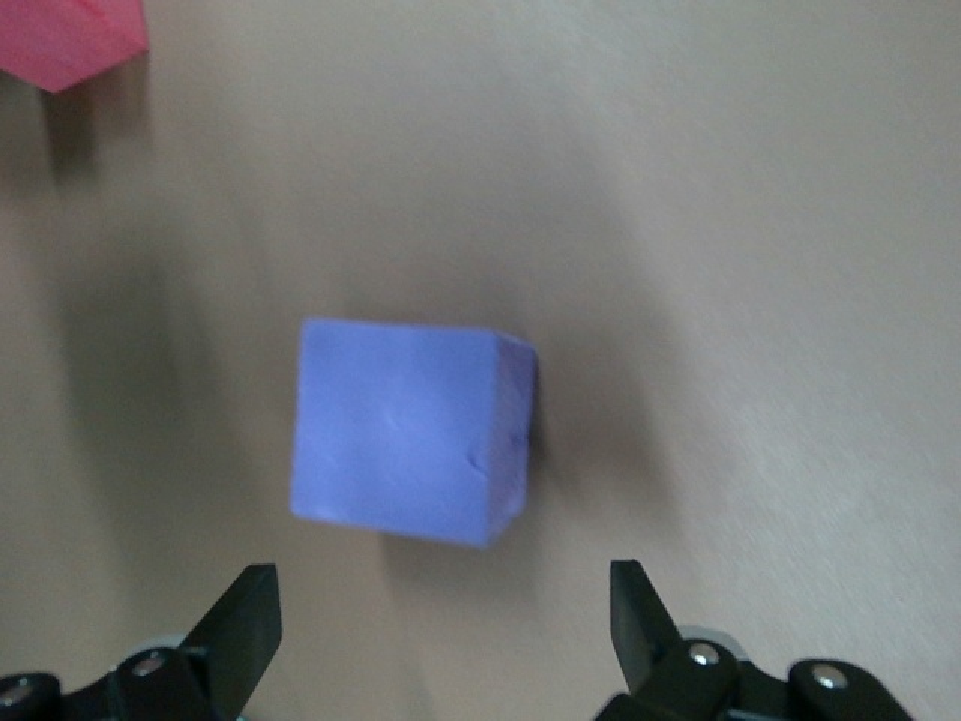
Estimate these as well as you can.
Is the gripper pointing at the purple block seen at 412,412 tightly enough, meaning within 0.02 metres? Return a boolean.
Answer: false
How far left/right must the TCP travel to sit in line with the pink block seen at 57,44?
Answer: 0.171 metres left
Please estimate how far the pink block seen at 57,44 lies ahead of the gripper tips along its pointing axis.
Answer: 0.108 metres
Compute the depth of the purple block seen at 412,412 in camera coordinates.
Answer: 0.158 metres
